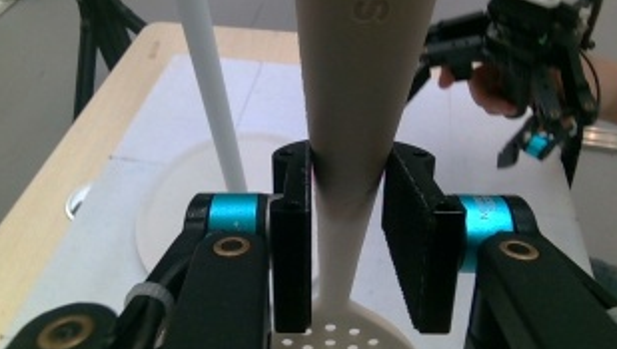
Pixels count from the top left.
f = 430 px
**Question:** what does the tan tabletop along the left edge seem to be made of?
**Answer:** light wood or wood laminate

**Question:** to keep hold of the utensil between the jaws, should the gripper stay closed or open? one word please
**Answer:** closed

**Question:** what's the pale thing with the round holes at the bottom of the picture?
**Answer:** it looks like the head of a slotted spoon or skimmer.

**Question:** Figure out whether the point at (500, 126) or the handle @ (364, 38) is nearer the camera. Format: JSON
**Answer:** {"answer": "handle @ (364, 38)"}

